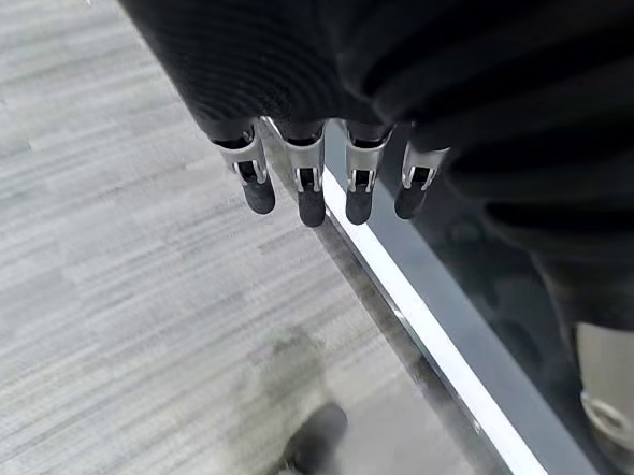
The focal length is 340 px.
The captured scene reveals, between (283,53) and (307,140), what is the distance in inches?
2.60

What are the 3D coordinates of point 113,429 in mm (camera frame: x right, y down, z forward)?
(-322, 304, 530)

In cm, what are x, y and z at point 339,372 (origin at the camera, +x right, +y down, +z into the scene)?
(3.9, 23.9, 57.9)

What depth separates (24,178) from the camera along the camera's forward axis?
26.54 inches

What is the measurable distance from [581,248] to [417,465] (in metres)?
0.614

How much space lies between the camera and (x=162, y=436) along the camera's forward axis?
1.737 feet

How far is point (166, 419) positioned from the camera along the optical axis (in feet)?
1.765

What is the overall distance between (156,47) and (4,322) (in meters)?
0.725

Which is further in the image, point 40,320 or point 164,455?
point 40,320

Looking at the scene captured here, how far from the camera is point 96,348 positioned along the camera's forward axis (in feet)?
1.870

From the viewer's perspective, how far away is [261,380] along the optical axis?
566 millimetres

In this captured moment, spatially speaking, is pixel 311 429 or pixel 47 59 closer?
pixel 311 429

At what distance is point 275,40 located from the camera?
0.208 feet

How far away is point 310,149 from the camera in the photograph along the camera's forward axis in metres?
0.138

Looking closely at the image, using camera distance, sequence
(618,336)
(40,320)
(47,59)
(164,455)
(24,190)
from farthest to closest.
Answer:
(47,59) → (24,190) → (40,320) → (164,455) → (618,336)

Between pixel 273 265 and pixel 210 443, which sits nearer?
pixel 210 443

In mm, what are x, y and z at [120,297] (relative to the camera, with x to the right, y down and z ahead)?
(-342, 106, 602)

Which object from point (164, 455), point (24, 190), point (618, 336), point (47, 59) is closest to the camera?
point (618, 336)

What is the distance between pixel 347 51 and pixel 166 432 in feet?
2.080

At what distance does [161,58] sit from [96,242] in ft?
2.222

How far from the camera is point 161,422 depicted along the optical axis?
536 millimetres

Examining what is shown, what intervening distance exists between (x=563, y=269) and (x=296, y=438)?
577mm

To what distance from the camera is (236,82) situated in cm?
7.4
